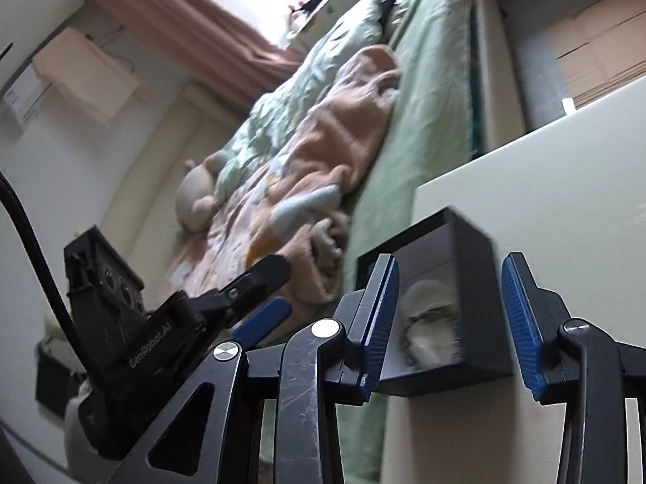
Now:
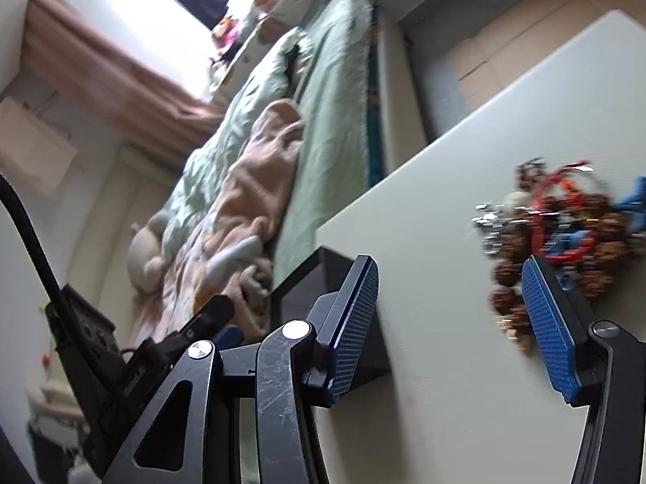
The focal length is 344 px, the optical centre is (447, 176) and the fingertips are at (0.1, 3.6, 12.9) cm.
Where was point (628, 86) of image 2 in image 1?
out of view
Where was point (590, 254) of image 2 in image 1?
out of view
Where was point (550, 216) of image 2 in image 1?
out of view
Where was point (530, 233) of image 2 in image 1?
out of view
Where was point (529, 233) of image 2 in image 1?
out of view
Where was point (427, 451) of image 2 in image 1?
[551, 474]
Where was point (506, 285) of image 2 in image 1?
out of view
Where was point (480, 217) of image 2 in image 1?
out of view
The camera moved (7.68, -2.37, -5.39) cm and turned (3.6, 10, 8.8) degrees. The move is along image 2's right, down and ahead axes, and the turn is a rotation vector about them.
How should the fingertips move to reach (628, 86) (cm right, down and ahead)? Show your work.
Match in image 1: out of view, so can't triangulate
Estimated depth ≈ 22.7 cm
Right of the camera ≈ 13.6 cm
Down from the camera ≈ -6.8 cm
Offset = (right, down, depth) - fingertips = (13.6, -6.8, 22.7) - (0.1, 3.6, 12.9) = (13.5, -10.4, 9.8) cm
Is that point where the fingertips would close? no
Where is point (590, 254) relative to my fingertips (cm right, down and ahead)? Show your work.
Match in image 1: out of view, so can't triangulate
Estimated depth ≈ 17.9 cm
Right of the camera ≈ 8.0 cm
Down from the camera ≈ 4.4 cm
Offset = (right, down, depth) - fingertips = (8.0, 4.4, 17.9) - (0.1, 3.6, 12.9) = (7.9, 0.8, 5.0) cm
Is that point where the fingertips would close? no
